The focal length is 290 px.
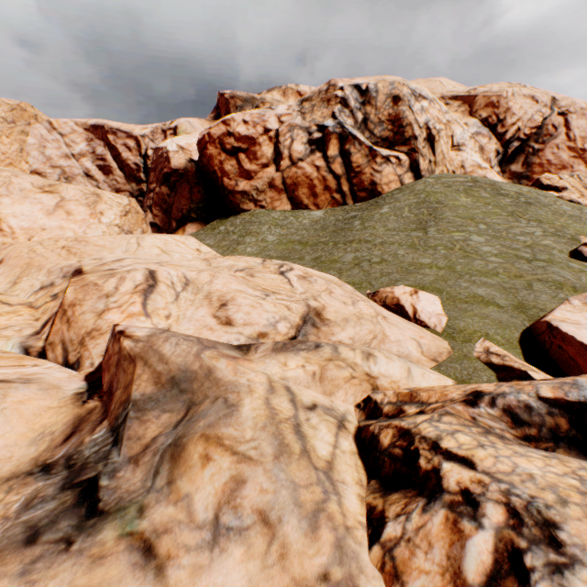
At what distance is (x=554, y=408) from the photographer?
4.66 m

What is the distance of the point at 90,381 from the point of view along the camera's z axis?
312 inches

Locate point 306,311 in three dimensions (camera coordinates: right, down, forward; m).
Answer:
(0.50, 0.67, 10.95)

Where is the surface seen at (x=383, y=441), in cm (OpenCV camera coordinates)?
(156, 256, 507)

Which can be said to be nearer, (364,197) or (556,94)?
(364,197)

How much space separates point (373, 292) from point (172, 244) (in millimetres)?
12595

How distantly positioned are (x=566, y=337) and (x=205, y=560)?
11485 millimetres

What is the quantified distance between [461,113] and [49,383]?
61.2 metres

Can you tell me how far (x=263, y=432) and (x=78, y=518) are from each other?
9.09ft

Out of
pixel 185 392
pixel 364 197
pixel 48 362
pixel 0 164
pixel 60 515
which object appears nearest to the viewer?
pixel 60 515

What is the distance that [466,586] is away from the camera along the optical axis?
275cm

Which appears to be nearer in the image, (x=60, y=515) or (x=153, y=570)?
(x=153, y=570)

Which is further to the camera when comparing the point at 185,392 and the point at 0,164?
the point at 0,164

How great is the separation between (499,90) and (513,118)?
5.35 metres

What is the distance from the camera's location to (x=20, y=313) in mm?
11266

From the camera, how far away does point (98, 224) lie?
23.5m

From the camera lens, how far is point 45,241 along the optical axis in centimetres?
1853

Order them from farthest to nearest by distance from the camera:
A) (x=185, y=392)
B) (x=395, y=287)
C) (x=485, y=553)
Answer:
1. (x=395, y=287)
2. (x=185, y=392)
3. (x=485, y=553)

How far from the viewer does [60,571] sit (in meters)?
3.51

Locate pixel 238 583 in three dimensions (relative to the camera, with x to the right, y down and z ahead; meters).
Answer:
(-0.60, 3.20, 3.23)

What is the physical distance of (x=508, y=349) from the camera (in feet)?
34.1

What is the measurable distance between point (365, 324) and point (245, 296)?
454 centimetres

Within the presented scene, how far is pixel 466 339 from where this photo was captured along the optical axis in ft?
36.5
